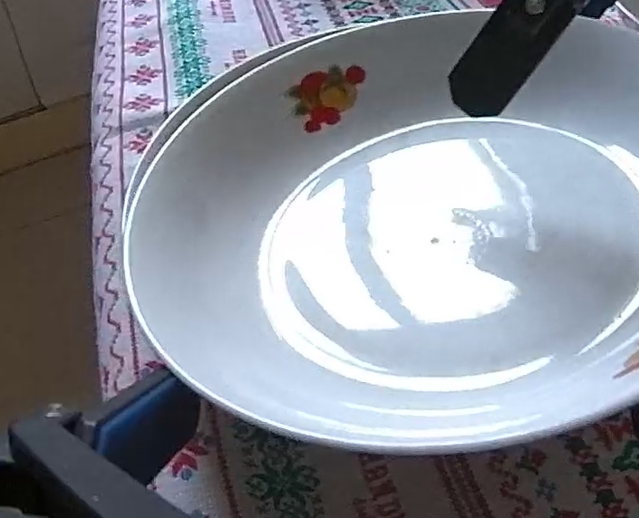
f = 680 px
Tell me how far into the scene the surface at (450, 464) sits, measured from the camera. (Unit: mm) 170
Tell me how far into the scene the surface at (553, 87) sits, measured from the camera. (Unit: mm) 210
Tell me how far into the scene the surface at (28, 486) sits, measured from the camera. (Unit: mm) 93
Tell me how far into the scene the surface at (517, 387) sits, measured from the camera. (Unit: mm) 148
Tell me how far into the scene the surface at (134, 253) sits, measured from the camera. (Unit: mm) 167
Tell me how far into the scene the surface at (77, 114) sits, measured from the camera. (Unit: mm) 1148
